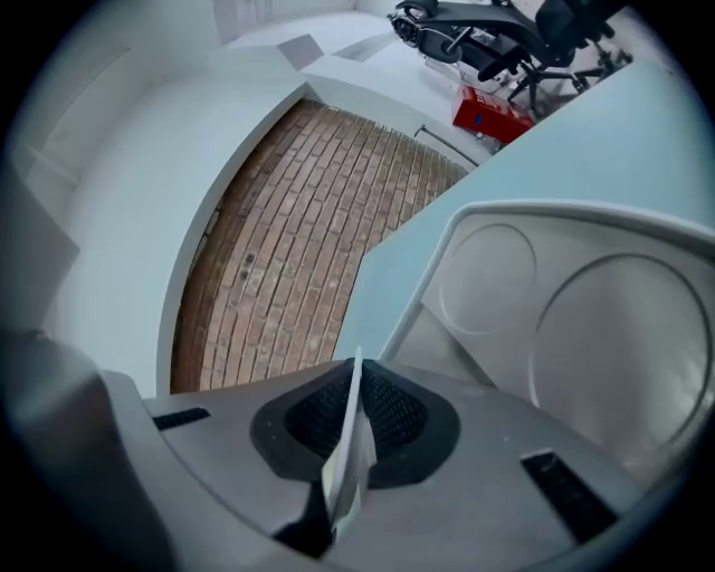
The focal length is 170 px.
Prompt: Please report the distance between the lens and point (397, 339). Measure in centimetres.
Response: 21.4

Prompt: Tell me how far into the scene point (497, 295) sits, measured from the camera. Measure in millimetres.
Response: 100

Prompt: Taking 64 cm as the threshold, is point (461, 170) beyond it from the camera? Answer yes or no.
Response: Yes.

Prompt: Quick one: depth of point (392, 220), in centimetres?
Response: 79.6

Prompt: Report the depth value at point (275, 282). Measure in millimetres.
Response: 650

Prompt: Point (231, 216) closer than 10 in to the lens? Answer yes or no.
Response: No.

